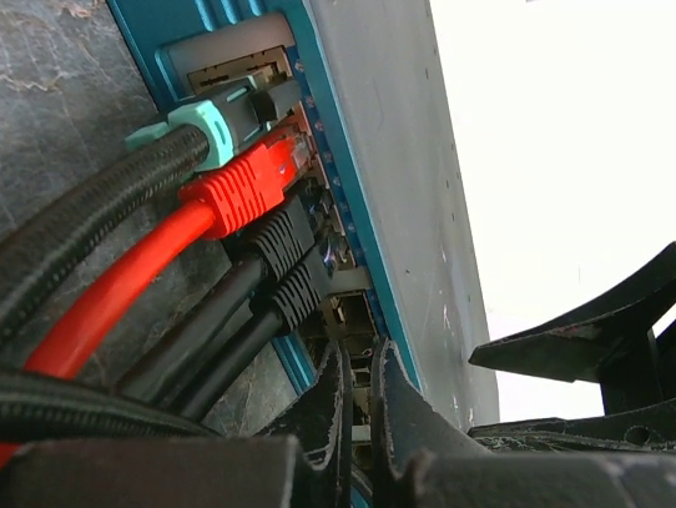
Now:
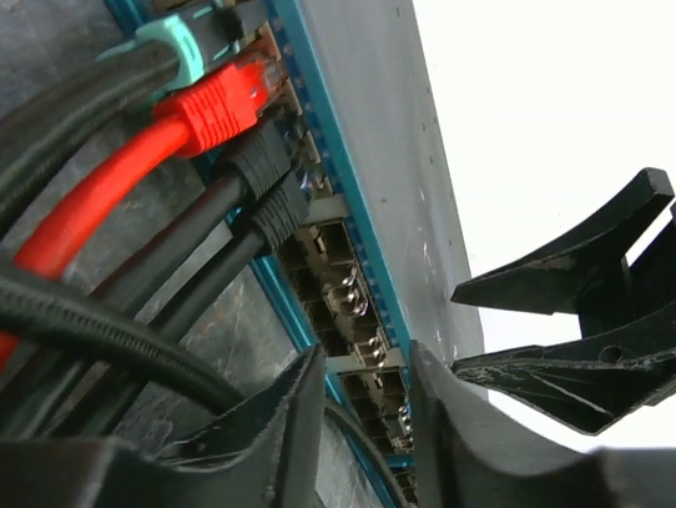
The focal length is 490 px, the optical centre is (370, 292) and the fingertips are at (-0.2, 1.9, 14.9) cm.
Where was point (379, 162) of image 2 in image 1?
[404, 231]
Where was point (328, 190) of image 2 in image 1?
[351, 262]
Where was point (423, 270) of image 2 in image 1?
[442, 336]
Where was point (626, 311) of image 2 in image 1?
[652, 386]
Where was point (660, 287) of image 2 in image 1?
out of view
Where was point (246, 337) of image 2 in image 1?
[257, 409]
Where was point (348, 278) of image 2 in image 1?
[366, 351]
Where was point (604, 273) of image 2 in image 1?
[629, 345]
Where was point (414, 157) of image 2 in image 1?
[437, 219]
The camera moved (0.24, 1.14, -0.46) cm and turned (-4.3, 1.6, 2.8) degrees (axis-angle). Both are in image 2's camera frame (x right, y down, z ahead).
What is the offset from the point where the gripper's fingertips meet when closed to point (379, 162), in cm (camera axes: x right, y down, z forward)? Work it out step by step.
Match in image 1: (404, 231)
Lens distortion: small
With the camera's turn undone = (404, 231) rotated by (4.3, -1.6, -2.8) degrees = (387, 192)
Parallax in y = 192 - 162 = 30 px
Pixels from centre = 192 - 292 = -100 px
Depth = (focal length · move down - pixels from centre · move ahead) / parallax = (490 · 1.14 - (-100) · (-0.46)) / 30 = (558.6 - 46) / 30 = 512.6 / 30 = 17.1 cm
Right of the camera = (x - centre x) · depth / focal length = (379 - 370) · 17.1 / 490 = 0.3 cm
Down from the camera = (y - centre y) · depth / focal length = (162 - 292) · 17.1 / 490 = -4.5 cm
From the fingertips = (right, down, depth) - fingertips = (0.3, -4.5, 17.1) - (-0.2, 1.9, 14.9) = (0.5, -6.4, 2.2) cm
If I closed now, would that point be between the fingertips? no
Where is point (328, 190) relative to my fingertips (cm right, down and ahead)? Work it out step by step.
Match in image 1: (351, 262)
Lens distortion: small
With the camera's turn undone = (351, 262) rotated by (4.3, -1.6, -2.8) degrees = (335, 226)
Parallax in y = 226 - 190 = 36 px
Pixels from centre = 226 - 292 = -66 px
Depth = (focal length · move down - pixels from centre · move ahead) / parallax = (490 · 1.14 - (-66) · (-0.46)) / 36 = (558.6 - 30.36) / 36 = 528.24 / 36 = 14.7 cm
Right of the camera = (x - centre x) · depth / focal length = (328 - 370) · 14.7 / 490 = -1.3 cm
Down from the camera = (y - centre y) · depth / focal length = (190 - 292) · 14.7 / 490 = -3.1 cm
From the fingertips = (right, down, depth) - fingertips = (-1.3, -3.1, 14.7) - (-0.2, 1.9, 14.9) = (-1.1, -5.0, -0.2) cm
If I closed now, would that point be between the fingertips? no
